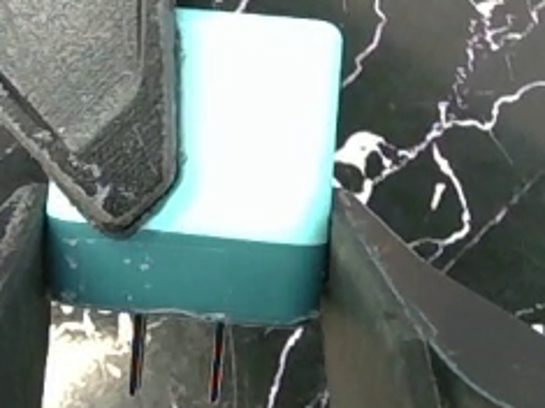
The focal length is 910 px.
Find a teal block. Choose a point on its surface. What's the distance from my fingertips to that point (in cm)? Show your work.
Where the fingertips would meet: at (186, 214), depth: about 14.9 cm
Teal block: at (230, 249), depth: about 12.7 cm
Ahead = object depth - fingertip depth = 12.7 - 14.9 = -2.2 cm
Right of the fingertips: about 0.6 cm
Down from the fingertips: about 0.2 cm
Straight-line distance = sqrt(ahead^2 + right^2 + down^2) = sqrt((-2.2)^2 + 0.6^2 + 0.2^2) = 2.3 cm
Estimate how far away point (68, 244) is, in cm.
12.8
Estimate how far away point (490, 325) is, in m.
0.09
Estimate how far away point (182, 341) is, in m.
0.34
